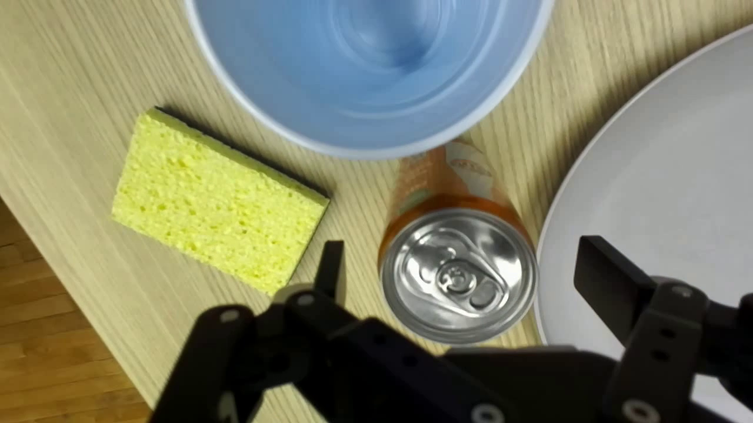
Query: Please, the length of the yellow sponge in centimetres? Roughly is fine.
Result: That's around 11 centimeters.
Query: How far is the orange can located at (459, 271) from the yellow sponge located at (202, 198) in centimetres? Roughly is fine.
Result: Somewhere around 16 centimeters.
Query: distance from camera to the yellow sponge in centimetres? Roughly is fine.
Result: Close to 24 centimeters.
